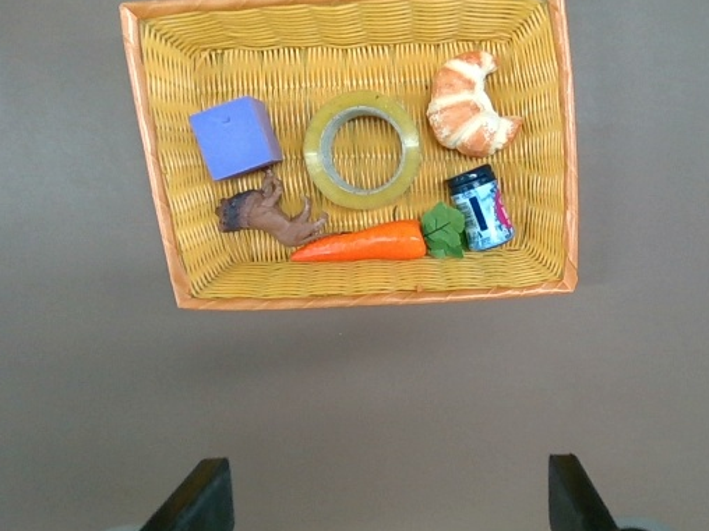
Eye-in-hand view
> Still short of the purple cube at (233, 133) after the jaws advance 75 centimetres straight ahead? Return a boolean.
False
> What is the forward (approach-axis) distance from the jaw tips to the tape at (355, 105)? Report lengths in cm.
37.6 centimetres.
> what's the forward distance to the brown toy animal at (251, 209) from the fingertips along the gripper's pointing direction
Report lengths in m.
0.387 metres.
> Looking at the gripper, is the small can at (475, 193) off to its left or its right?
Right.
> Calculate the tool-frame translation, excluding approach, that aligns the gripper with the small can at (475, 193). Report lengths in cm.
Right 5.9 centimetres; up 9.0 centimetres.
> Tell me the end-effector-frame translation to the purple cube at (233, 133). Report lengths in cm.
Left 16.4 centimetres; up 14.5 centimetres; forward 35.1 centimetres.
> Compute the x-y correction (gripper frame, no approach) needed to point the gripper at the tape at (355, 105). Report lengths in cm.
Left 5.5 centimetres; up 17.4 centimetres.
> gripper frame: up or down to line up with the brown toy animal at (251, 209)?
Up.
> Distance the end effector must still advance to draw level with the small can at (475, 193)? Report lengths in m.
0.361 metres.
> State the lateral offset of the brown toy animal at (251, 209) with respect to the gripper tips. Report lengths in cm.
Left 16.1 centimetres.
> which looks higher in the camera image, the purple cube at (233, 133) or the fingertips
The purple cube at (233, 133).
